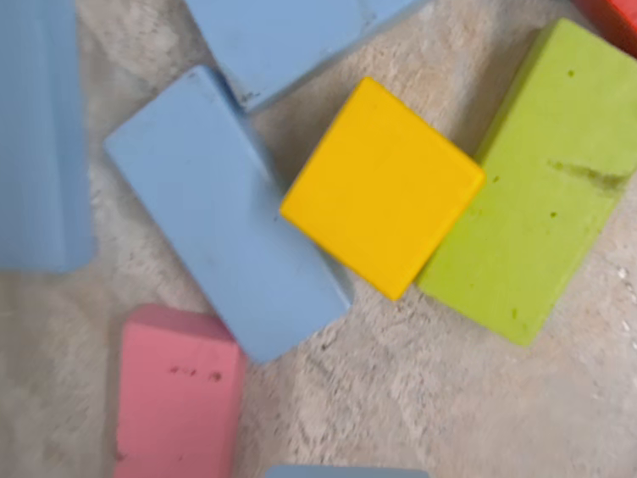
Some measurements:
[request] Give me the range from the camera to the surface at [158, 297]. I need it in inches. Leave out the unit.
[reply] 5.8
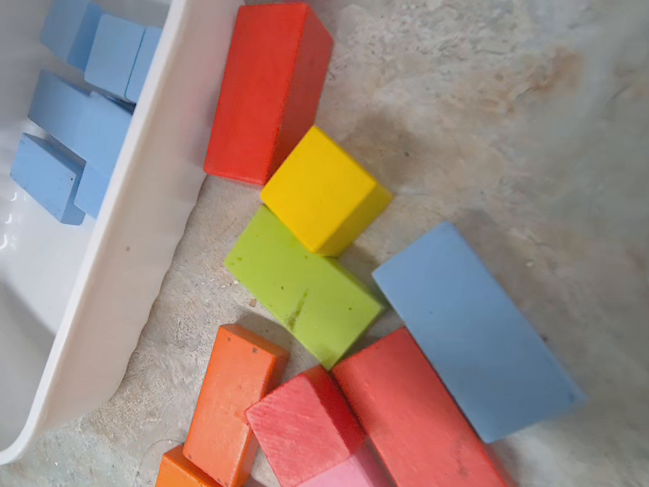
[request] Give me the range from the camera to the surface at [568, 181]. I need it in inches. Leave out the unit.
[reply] 6.3
